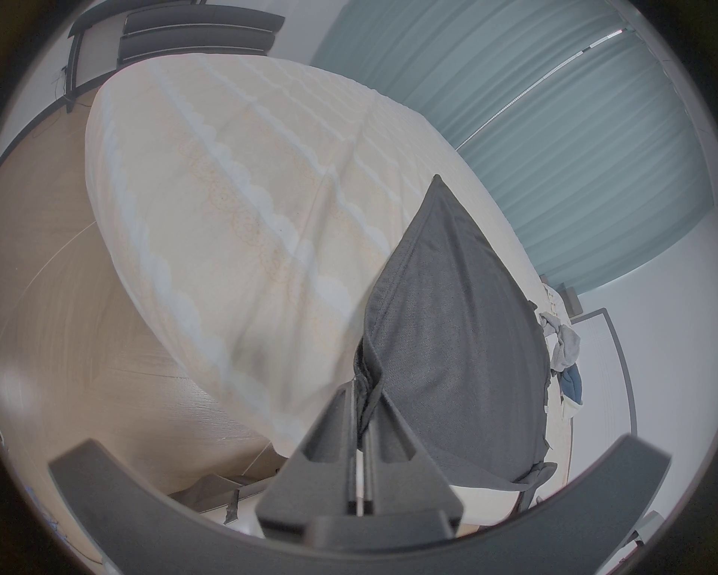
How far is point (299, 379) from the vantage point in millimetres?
94

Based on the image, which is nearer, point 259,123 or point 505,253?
point 259,123

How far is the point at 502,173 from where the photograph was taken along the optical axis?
111.5 centimetres

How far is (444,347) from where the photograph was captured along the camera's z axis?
156 mm

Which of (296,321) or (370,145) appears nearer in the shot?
(296,321)

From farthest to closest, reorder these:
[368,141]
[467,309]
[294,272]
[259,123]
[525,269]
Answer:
[525,269] > [368,141] > [467,309] > [259,123] > [294,272]

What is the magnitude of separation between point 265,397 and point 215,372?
30 millimetres

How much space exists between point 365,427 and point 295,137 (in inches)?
9.25

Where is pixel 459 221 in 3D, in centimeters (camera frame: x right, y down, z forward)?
(17.6, -11.4, 30.0)

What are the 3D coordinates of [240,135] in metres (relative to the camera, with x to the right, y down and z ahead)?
(-0.099, -0.129, 0.123)

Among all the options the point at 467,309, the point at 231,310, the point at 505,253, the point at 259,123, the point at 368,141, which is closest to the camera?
the point at 231,310

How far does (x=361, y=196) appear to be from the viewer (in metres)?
0.180

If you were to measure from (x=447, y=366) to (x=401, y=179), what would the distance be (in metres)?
0.241

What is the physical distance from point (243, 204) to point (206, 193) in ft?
0.084

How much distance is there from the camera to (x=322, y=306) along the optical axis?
0.115 meters

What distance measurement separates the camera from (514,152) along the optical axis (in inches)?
38.70

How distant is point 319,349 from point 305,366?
0.040 ft

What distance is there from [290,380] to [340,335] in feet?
0.126

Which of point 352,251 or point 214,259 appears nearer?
point 214,259

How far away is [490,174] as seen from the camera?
3.829ft

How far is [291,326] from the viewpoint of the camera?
0.329 feet

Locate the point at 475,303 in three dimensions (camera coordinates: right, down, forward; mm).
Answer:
(147, 20, 217)

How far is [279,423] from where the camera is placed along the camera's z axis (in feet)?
0.296
